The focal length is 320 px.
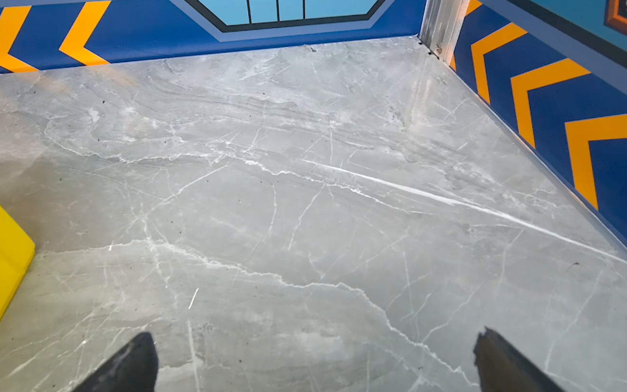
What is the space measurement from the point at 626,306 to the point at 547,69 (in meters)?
0.222

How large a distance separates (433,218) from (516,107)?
22.5cm

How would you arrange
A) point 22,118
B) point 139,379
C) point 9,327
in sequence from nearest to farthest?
point 139,379 < point 9,327 < point 22,118

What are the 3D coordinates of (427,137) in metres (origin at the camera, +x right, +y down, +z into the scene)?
(0.104, -0.050, 0.286)

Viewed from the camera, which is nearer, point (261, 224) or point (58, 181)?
point (261, 224)

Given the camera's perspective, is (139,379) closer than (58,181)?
Yes

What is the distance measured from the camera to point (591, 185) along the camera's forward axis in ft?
0.964

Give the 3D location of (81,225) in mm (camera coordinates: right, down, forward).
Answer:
(-159, 18, 225)

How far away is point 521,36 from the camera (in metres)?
0.331

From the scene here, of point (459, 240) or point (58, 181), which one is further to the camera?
point (58, 181)

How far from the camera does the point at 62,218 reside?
228mm

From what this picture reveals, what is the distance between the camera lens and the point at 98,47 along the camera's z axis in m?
0.385

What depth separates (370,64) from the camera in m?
0.368

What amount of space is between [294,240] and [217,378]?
83 mm

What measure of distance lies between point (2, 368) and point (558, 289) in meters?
0.308

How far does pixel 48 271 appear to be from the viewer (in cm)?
20.4

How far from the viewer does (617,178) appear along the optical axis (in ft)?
0.889

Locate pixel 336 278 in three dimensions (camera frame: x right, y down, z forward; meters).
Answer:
(0.014, 0.046, 0.203)

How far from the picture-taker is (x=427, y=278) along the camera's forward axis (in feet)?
0.666

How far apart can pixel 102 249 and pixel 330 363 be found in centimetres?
15.8

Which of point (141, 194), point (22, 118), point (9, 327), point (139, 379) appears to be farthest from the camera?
point (22, 118)

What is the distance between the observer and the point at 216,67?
0.358 meters

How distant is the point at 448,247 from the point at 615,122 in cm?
19.3
